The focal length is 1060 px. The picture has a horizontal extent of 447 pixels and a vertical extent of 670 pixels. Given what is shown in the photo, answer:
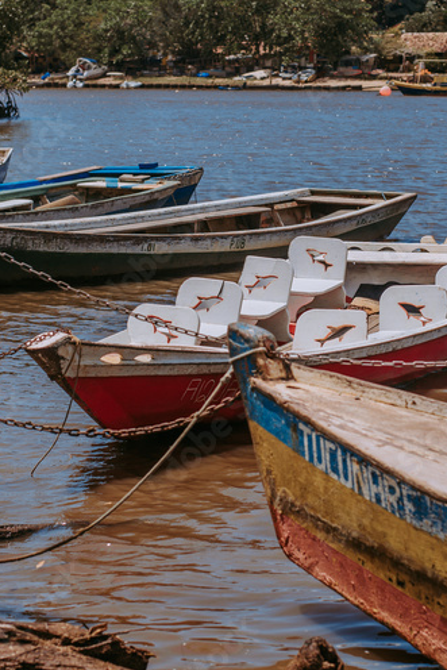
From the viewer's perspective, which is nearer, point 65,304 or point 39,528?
point 39,528

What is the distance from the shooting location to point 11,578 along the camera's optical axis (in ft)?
20.8

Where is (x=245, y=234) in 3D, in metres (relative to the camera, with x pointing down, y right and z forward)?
(-1.43, 0.31, 15.00)

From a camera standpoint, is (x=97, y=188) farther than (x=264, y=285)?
Yes

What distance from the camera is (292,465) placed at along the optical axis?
210 inches

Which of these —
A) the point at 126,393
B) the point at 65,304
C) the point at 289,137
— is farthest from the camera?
the point at 289,137

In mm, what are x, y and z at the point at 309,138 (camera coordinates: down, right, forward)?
(-8453, 3713, 45029)

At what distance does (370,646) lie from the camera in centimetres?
551

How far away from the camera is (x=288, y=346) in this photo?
8392 mm

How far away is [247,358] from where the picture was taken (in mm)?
5850

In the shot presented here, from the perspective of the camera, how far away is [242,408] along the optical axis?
861 centimetres

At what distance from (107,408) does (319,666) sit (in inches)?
152

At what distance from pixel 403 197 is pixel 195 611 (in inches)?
458

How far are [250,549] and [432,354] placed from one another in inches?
129

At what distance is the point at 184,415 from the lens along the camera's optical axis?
7.93 metres

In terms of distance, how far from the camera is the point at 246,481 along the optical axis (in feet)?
26.1

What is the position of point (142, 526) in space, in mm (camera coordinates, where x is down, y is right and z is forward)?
(1263, -533, 7217)

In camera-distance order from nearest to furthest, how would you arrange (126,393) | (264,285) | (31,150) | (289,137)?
1. (126,393)
2. (264,285)
3. (31,150)
4. (289,137)

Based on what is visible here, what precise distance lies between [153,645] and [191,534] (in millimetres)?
1555

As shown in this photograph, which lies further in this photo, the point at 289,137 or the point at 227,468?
the point at 289,137

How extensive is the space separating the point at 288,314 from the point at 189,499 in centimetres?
252

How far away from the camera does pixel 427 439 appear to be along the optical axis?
16.9 ft

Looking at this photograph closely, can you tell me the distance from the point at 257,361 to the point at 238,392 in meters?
1.25
